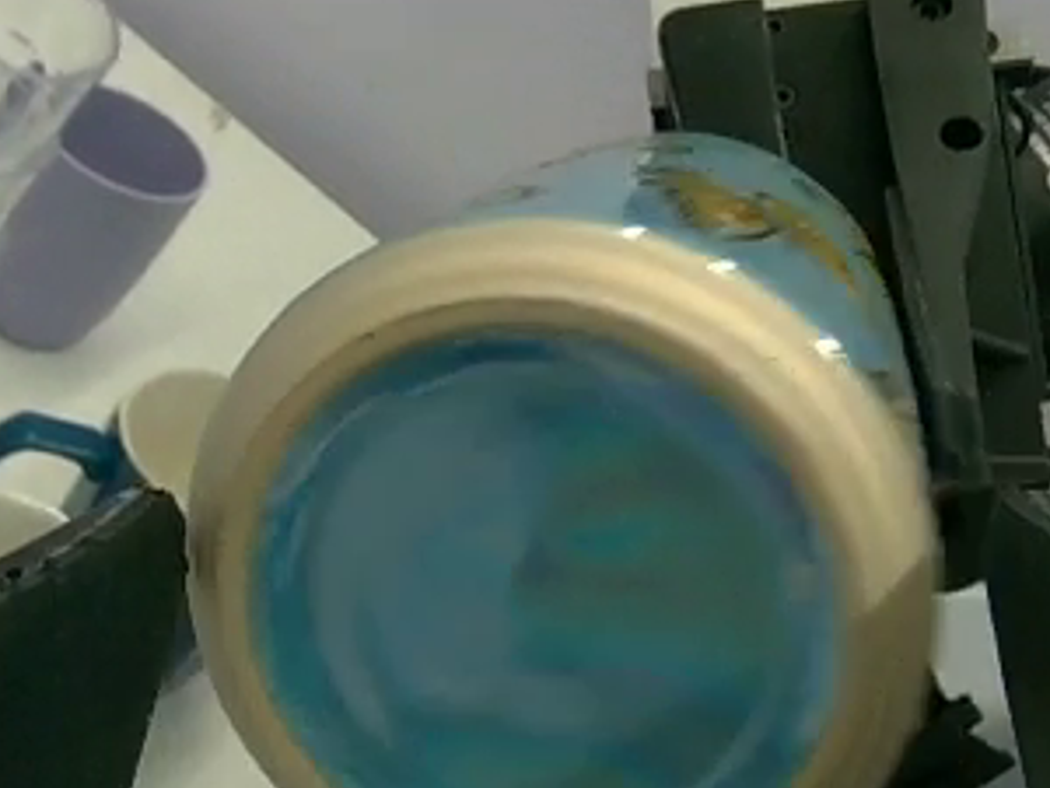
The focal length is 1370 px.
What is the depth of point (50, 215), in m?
0.567
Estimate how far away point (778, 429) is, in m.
0.131
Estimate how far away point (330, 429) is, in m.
0.140
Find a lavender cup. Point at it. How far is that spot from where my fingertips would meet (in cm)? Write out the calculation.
Where the fingertips would meet: pixel (569, 576), depth: about 14.8 cm
Lavender cup: pixel (99, 215), depth: about 56.7 cm
Ahead = object depth - fingertip depth = 56.7 - 14.8 = 41.9 cm
Right of the fingertips: about -21.9 cm
Down from the fingertips: about -8.1 cm
Total distance = sqrt(ahead^2 + right^2 + down^2) = sqrt(41.9^2 + (-21.9)^2 + (-8.1)^2) = 48.0 cm
